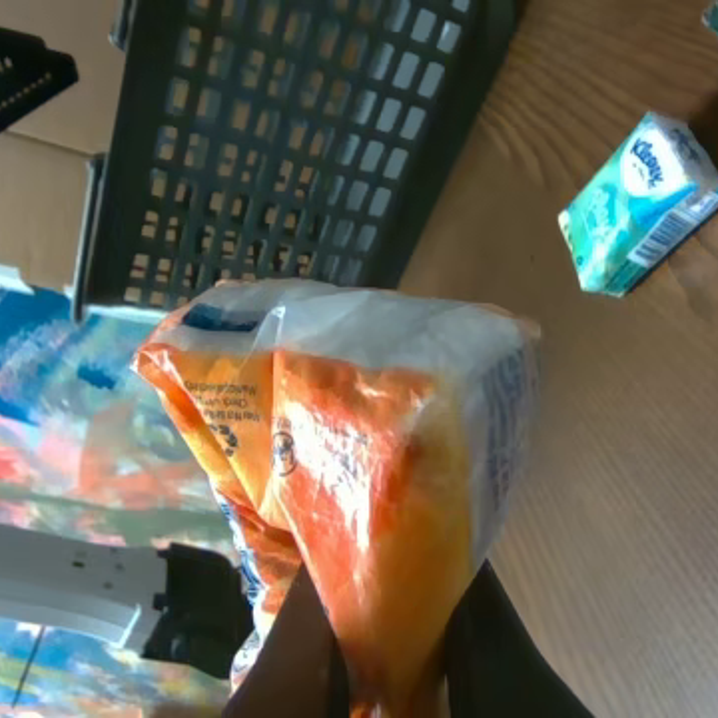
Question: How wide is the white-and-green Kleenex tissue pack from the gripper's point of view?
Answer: Approx. 2.0 inches.

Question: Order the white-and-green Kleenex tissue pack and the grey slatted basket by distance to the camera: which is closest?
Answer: The white-and-green Kleenex tissue pack.

